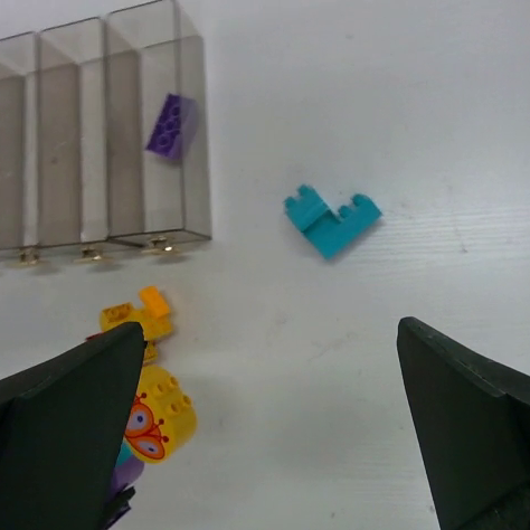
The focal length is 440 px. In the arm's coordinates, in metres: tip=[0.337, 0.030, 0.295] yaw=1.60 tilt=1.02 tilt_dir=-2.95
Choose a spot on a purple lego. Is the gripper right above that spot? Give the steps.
Purple lego: at (177, 123)
Going straight down, the gripper lands at: (359, 326)
Gap right in the picture ≈ -0.169 m
Gap up in the picture ≈ 0.204 m
Picture right, in the arm's axes = (cos(yaw), sin(yaw)) = (cos(1.60), sin(1.60)) = (-0.029, 1.000)
Picture up, in the arm's axes = (-sin(yaw), cos(yaw)) = (-1.000, -0.029)
Move = gap right · picture right + gap up · picture up = -0.169 · (-0.029, 1.000) + 0.204 · (-1.000, -0.029) = (-0.199, -0.175) m
New position = tip + move = (0.337, 0.030) + (-0.199, -0.175) = (0.138, -0.145) m
Distance to move = √((-0.199)² + (-0.175)²) = 0.265 m
Lined up (within 0.02 m)? 0.265 ≥ 0.02, so no
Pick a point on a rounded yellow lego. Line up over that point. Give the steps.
Rounded yellow lego: at (162, 424)
Going straight down, the gripper lands at: (359, 326)
Gap right in the picture ≈ -0.114 m
Gap up in the picture ≈ -0.063 m
Picture right, in the arm's axes = (cos(yaw), sin(yaw)) = (cos(1.60), sin(1.60)) = (-0.029, 1.000)
Picture up, in the arm's axes = (-sin(yaw), cos(yaw)) = (-1.000, -0.029)
Move = gap right · picture right + gap up · picture up = -0.114 · (-0.029, 1.000) + (-0.063) · (-1.000, -0.029) = (0.066, -0.112) m
New position = tip + move = (0.337, 0.030) + (0.066, -0.112) = (0.403, -0.082) m
Distance to move = √(0.066² + (-0.112)²) = 0.130 m
Already lined up (within 0.02 m)? 0.130 ≥ 0.02, so no
